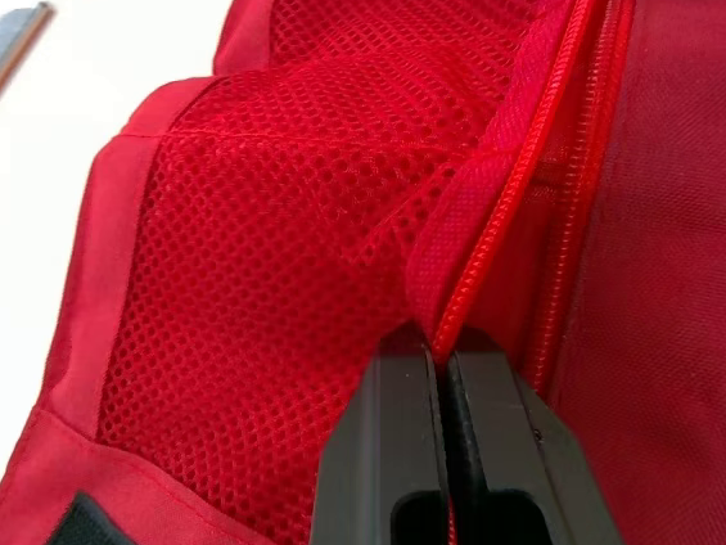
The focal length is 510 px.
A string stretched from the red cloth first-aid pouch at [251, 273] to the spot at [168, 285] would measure 0.026m.
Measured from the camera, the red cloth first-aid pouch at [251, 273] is 0.119m away.
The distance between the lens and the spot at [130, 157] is 0.142m.
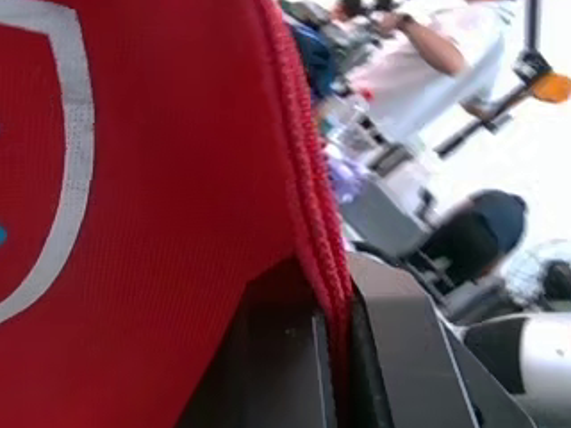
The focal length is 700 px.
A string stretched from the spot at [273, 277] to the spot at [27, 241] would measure 0.055m.
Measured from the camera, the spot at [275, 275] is 0.081m away.
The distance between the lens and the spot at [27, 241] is 0.116m.
